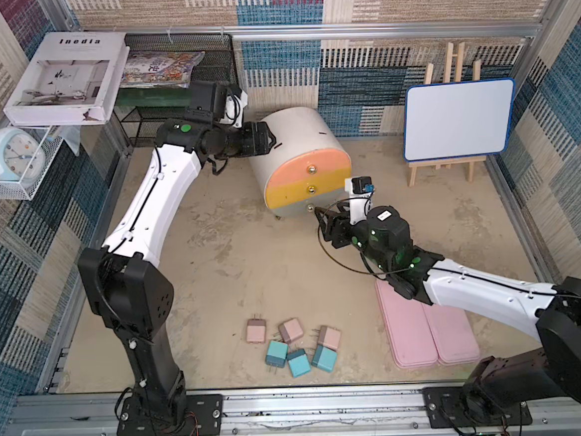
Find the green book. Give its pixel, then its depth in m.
(142, 97), 0.973 m
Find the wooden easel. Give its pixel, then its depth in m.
(414, 166), 1.078 m
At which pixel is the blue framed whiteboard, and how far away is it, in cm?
(442, 120), 103.0 cm
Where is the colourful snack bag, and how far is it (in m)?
(142, 69), 0.857 m
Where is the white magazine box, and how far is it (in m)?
(78, 75), 0.772 m
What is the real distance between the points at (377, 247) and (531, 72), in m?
0.755
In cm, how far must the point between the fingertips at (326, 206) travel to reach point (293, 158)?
12.9
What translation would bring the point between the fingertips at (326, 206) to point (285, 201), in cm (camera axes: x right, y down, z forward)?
-9.3, -0.3, 10.3
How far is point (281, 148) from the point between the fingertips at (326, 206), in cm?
17.2
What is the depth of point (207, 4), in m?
0.913
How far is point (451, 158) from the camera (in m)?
1.066
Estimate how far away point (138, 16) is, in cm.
93.2
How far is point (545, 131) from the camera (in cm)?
98.8
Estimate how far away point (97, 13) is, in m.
0.925
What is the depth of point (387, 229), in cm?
62.6
